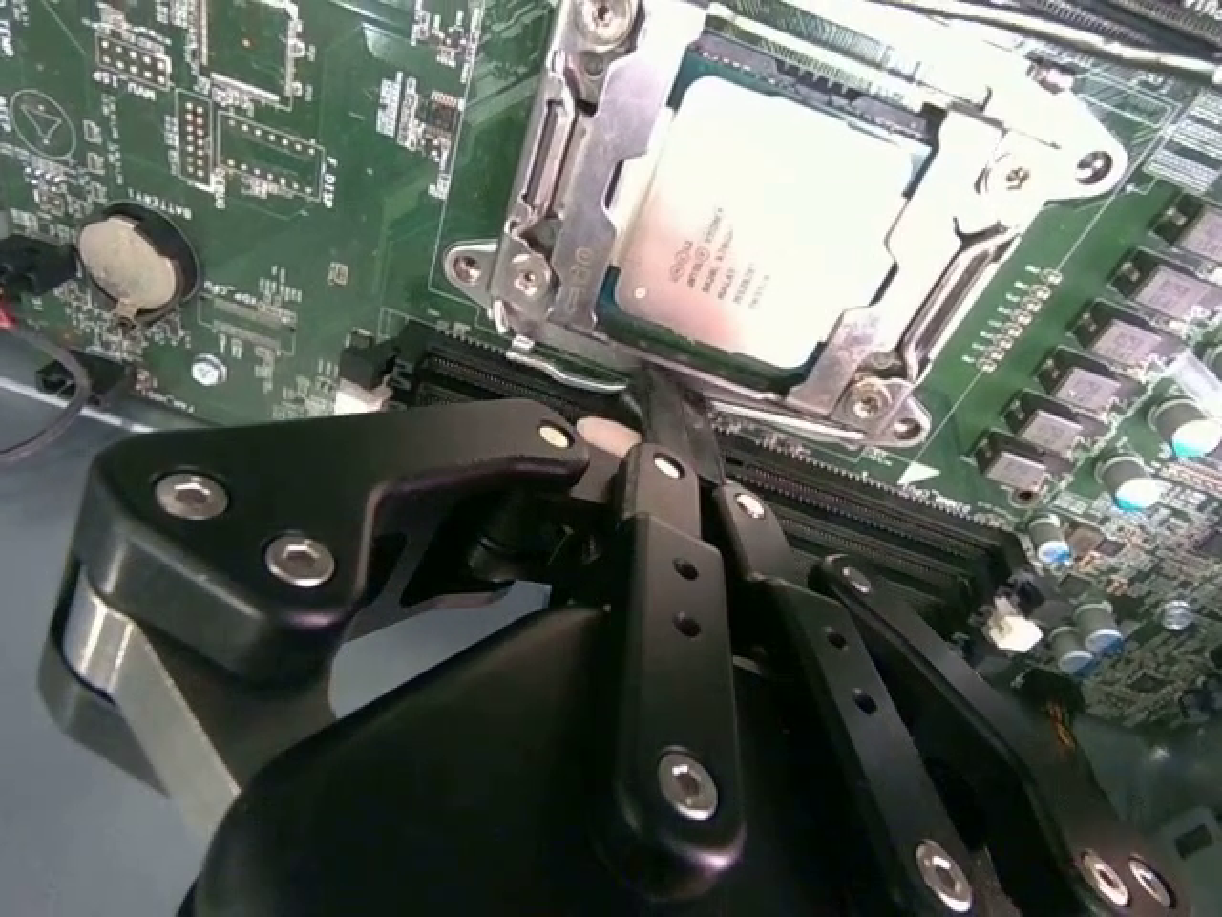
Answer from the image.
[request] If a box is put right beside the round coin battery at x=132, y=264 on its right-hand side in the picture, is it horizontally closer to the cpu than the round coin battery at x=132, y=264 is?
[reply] yes
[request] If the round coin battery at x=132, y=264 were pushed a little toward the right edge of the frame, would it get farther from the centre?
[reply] no
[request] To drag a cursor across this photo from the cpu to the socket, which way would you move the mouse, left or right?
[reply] left
